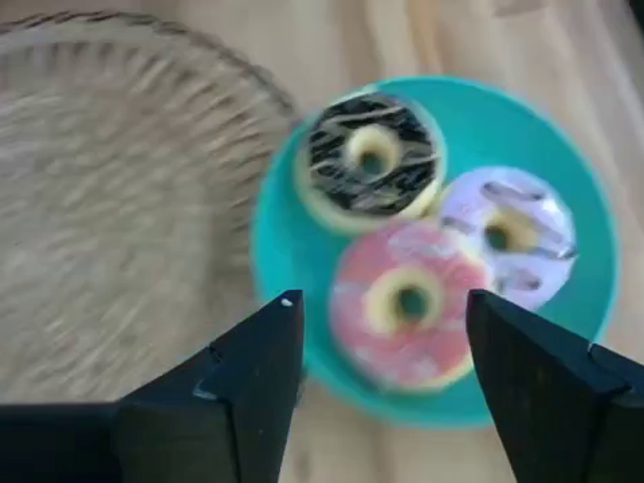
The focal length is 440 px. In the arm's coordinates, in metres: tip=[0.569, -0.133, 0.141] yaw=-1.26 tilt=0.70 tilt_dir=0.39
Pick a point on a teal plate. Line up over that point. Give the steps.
Teal plate: at (570, 201)
Where the gripper would land: (390, 354)
Offset right in the image ≈ 0.108 m
Offset up in the image ≈ 0.089 m
Image right, in the arm's axes = (cos(yaw), sin(yaw)) = (cos(-1.26), sin(-1.26)) = (0.306, -0.952)
Image up, in the arm's axes = (-sin(yaw), cos(yaw)) = (0.952, 0.306)
Move = offset right × image right + offset up × image up = 0.108 × (0.306, -0.952) + 0.089 × (0.952, 0.306) = (0.118, -0.076) m
New position = tip + move = (0.569, -0.133) + (0.118, -0.076) = (0.687, -0.209) m
Length of the move = √(0.118² + (-0.076)²) = 0.140 m
Already lined up (within 0.02 m)? 0.140 ≥ 0.02, so no
